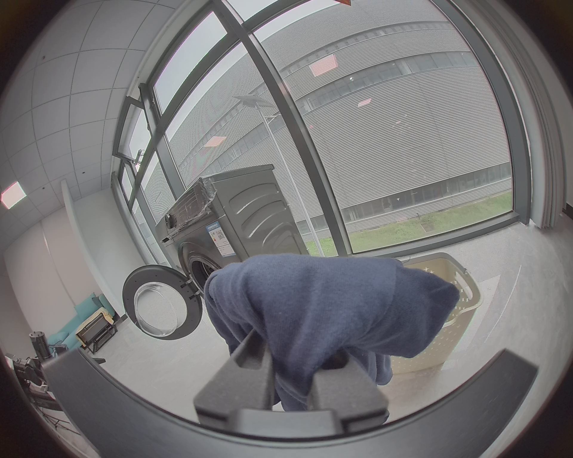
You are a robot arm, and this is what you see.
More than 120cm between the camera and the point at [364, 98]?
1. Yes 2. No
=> 2
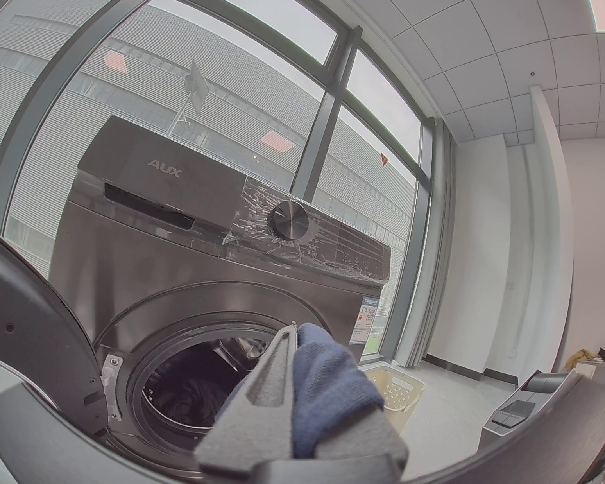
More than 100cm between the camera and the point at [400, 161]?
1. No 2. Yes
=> 2
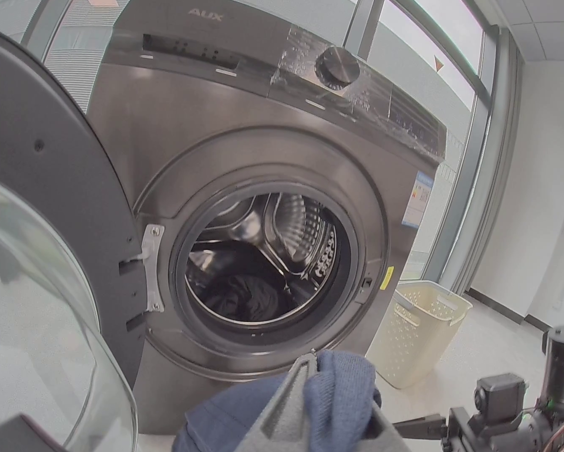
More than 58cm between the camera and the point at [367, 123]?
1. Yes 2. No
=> 2
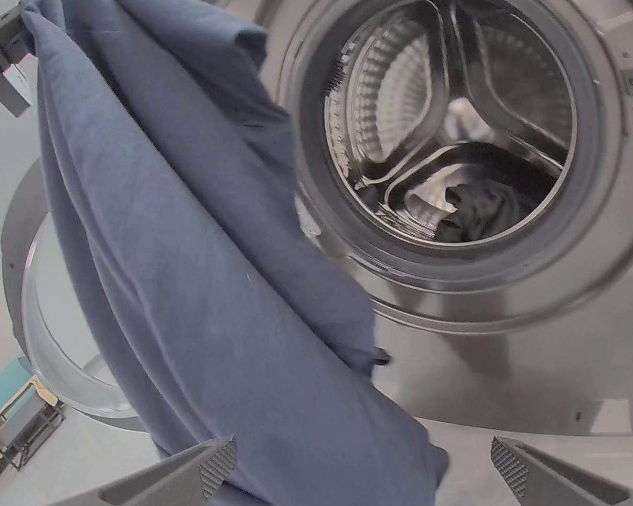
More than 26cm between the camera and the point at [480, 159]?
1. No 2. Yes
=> 2
